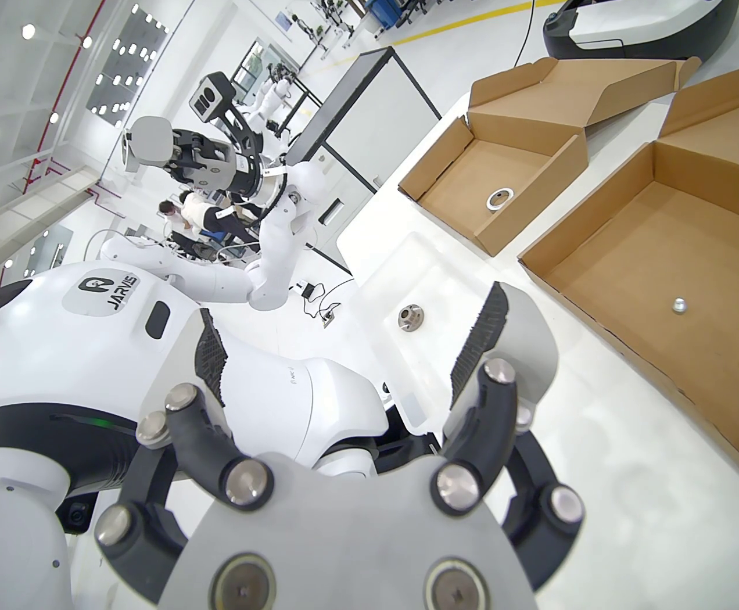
For point (x=601, y=309) versus point (x=76, y=400), closer to the camera is point (x=76, y=400).
For point (x=452, y=331) versus point (x=244, y=421), closer to the camera is point (x=244, y=421).
A straight line from point (x=244, y=421) to point (x=314, y=34) would be 581 cm long.
